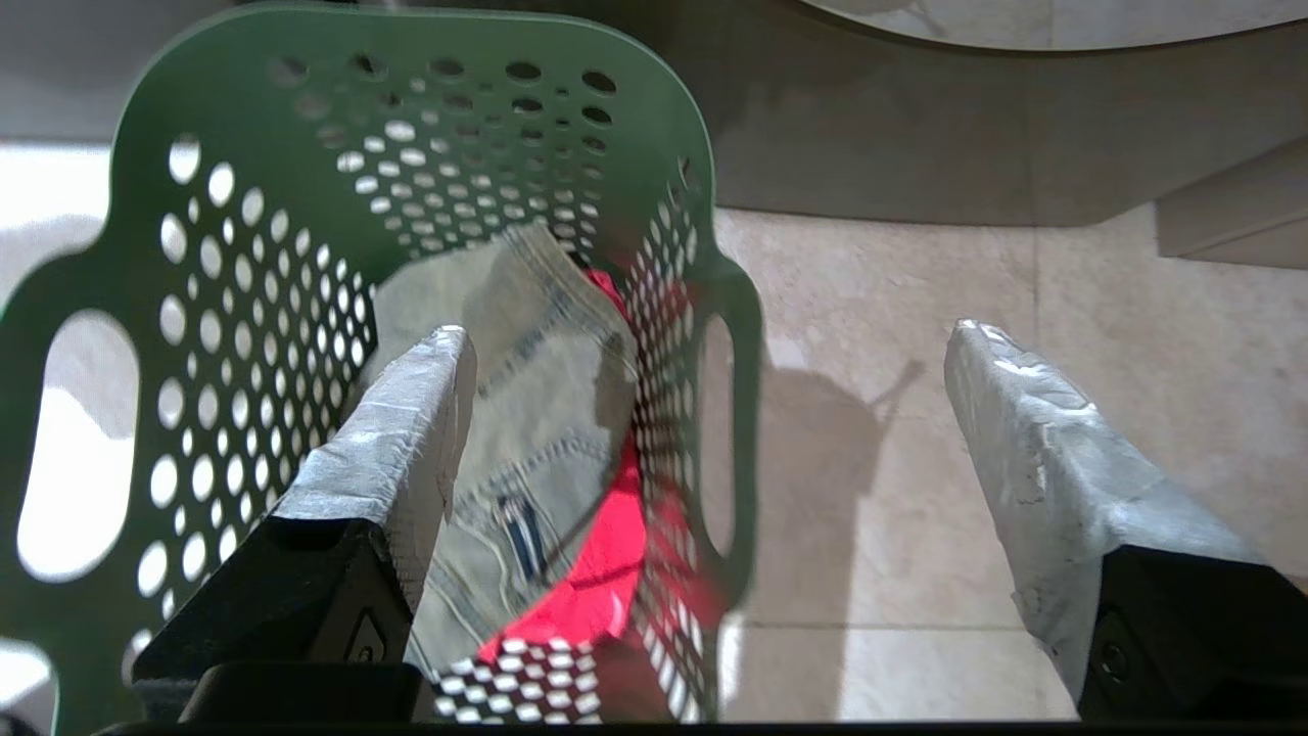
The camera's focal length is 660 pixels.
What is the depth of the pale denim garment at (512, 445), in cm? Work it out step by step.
Real size ≈ 26.7 cm
Edge pixels: (483, 248), (536, 601)
Size in the image = √((536 − 483)² + (601 − 248)²) = 357 px
Distance = focal length × real size ÷ size in the image = 660 × 26.7 ÷ 357 = 49.4 cm
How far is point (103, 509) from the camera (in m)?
0.576
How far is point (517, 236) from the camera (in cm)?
48.2
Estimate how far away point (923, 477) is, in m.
0.658
